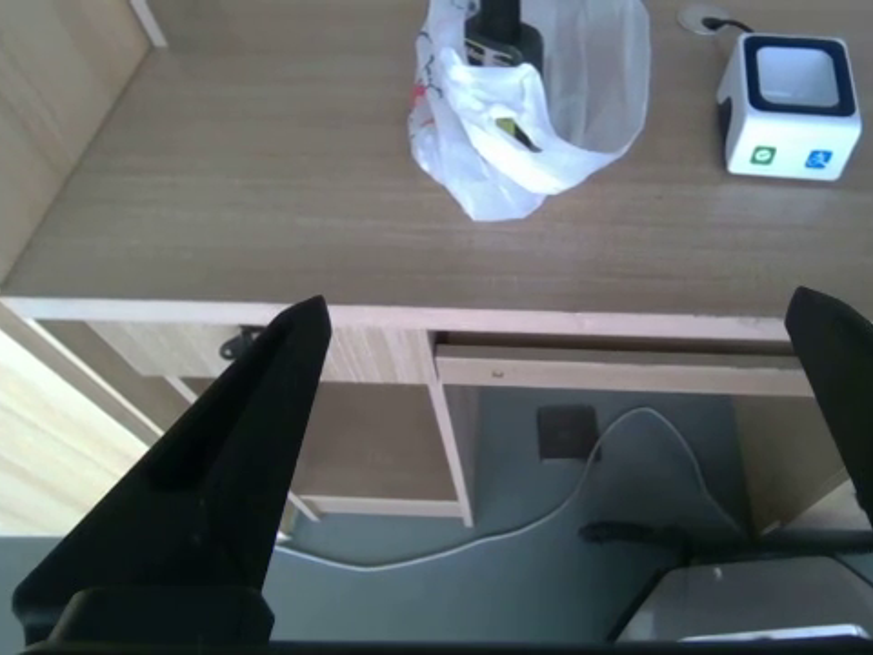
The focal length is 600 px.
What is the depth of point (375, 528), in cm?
103.8
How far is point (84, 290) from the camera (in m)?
0.442
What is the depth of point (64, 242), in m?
0.466
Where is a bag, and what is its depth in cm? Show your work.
Location: (579, 110)
Edge pixels: (411, 110), (646, 110)
Apparent span = 646 - 411 = 235 px
Physical span: about 19.7 cm
Distance from the camera = focal length * physical span / apparent span = 600 * 19.7 / 235 = 50.3 cm
